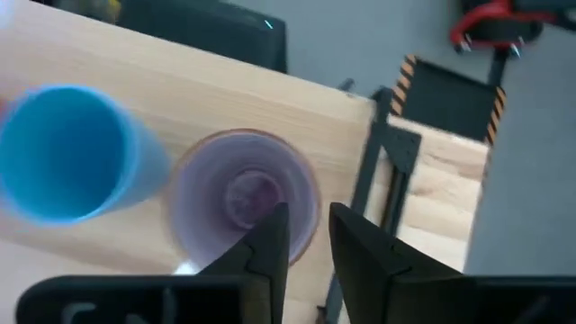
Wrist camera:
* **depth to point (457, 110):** 1.340 m.
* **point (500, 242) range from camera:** 1.308 m.
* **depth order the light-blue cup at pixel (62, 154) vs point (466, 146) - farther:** Point (466, 146).
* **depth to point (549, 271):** 1.313 m.
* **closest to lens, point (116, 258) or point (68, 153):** Point (68, 153).
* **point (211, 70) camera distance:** 0.275 m.
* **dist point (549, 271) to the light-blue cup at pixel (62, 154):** 1.813 m.
